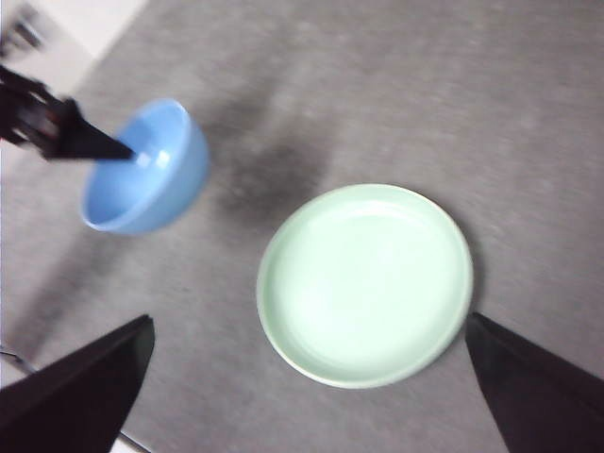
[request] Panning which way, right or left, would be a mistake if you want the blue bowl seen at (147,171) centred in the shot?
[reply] Right.
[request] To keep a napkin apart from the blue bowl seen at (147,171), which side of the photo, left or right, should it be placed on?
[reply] Right.
